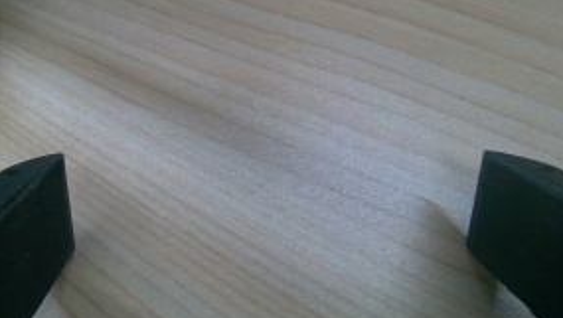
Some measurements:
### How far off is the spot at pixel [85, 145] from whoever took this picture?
Roughly 4.1in from the viewpoint.

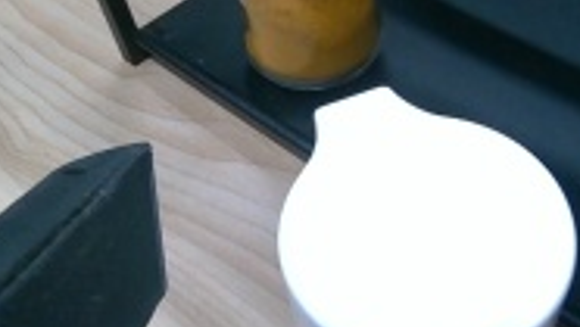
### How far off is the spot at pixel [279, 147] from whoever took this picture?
Roughly 12.7in from the viewpoint.

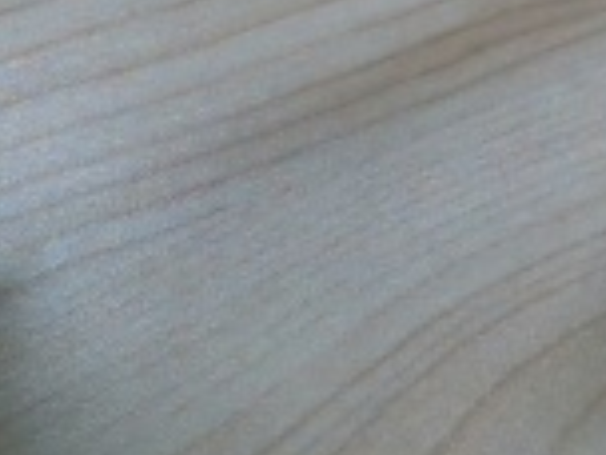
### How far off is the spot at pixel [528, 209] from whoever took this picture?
Roughly 4.1in from the viewpoint.

